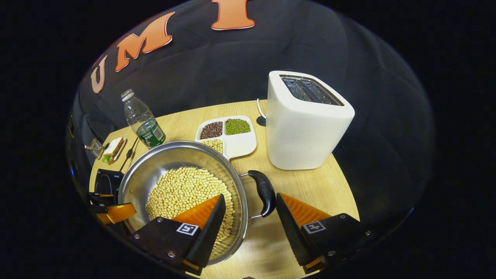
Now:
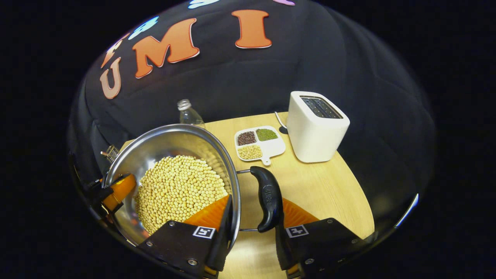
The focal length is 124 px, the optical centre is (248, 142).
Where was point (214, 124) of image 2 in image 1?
[185, 113]
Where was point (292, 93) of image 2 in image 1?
[271, 73]
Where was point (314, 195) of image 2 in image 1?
hidden
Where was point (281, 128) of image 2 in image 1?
[260, 118]
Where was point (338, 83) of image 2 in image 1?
[337, 70]
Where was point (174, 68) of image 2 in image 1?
[148, 58]
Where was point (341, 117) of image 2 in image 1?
[340, 103]
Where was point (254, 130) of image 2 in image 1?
[223, 120]
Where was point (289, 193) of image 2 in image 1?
hidden
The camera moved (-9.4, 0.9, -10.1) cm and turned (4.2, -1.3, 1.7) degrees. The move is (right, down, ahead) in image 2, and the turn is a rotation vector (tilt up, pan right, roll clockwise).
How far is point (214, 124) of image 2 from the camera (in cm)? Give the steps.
In image 1: (185, 113)
Lens distortion: too large to triangulate
Depth by eye ≈ 59.3 cm
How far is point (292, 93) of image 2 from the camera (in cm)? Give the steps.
In image 1: (271, 73)
Lens distortion: too large to triangulate
Depth by eye ≈ 38.3 cm
